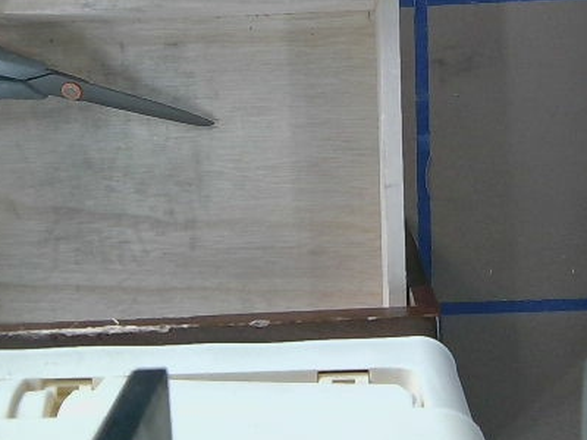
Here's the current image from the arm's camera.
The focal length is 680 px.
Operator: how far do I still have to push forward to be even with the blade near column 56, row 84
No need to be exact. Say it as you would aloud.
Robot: Twenty-two centimetres.
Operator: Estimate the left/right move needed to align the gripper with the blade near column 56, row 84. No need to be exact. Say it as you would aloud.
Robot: Left by sixteen centimetres.
